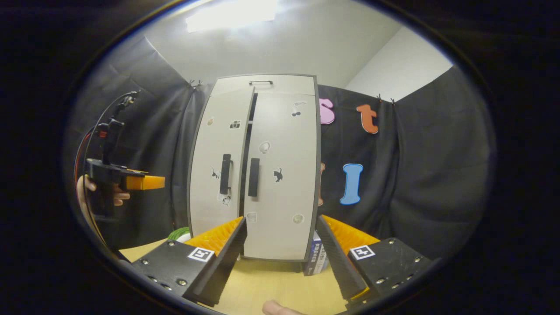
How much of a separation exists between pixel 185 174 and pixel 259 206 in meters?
0.648

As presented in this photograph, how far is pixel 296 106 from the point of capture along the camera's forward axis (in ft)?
1.848

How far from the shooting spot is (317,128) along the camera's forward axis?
538mm

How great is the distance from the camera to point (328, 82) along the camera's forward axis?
6.400ft

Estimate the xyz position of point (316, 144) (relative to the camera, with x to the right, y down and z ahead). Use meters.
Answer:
(0.138, -0.075, 0.527)

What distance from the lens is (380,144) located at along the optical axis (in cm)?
85.9

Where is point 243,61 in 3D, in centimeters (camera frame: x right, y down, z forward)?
(-54.3, -164.1, 146.5)

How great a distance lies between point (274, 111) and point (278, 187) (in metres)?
0.358

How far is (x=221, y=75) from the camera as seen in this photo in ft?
5.638

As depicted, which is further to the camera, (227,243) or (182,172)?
(182,172)

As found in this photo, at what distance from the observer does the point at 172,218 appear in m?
0.724

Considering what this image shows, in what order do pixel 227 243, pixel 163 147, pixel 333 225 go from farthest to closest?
pixel 163 147, pixel 333 225, pixel 227 243

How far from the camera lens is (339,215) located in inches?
32.65

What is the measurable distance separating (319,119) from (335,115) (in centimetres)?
46.3

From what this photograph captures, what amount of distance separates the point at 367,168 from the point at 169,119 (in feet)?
4.952

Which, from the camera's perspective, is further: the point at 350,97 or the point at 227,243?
the point at 350,97

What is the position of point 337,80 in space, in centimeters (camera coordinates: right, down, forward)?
(97.0, -156.5, 186.3)

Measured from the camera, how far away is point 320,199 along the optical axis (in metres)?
0.845

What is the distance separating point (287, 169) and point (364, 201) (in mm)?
708

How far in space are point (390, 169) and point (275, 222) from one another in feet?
3.046

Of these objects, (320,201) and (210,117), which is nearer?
(210,117)

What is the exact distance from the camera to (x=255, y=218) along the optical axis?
0.491m

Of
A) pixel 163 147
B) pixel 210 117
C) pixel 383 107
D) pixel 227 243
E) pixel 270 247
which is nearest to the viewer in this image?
pixel 227 243
